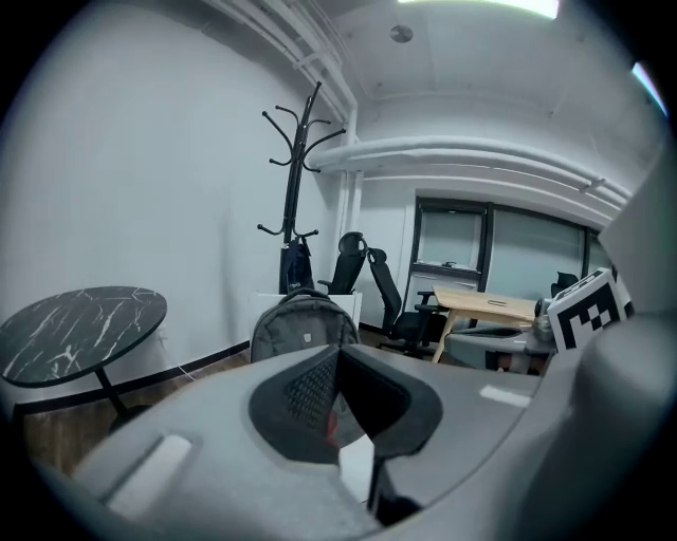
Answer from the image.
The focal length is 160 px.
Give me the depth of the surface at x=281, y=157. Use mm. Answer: The distance from the camera to the surface at x=281, y=157 is 1331 millimetres.
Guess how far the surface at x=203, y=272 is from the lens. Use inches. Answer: From where the picture was taken, the surface at x=203, y=272 is about 37.2 inches away.
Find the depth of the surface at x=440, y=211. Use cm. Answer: Relative to the camera, the surface at x=440, y=211 sits at a depth of 179.6 centimetres.
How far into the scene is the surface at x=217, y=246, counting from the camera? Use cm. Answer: The z-distance from the camera to the surface at x=217, y=246 is 101.0 centimetres.
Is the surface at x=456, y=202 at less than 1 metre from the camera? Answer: No.
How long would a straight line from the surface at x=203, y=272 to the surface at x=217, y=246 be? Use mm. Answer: The actual distance between the surface at x=203, y=272 and the surface at x=217, y=246 is close to 210 millimetres.
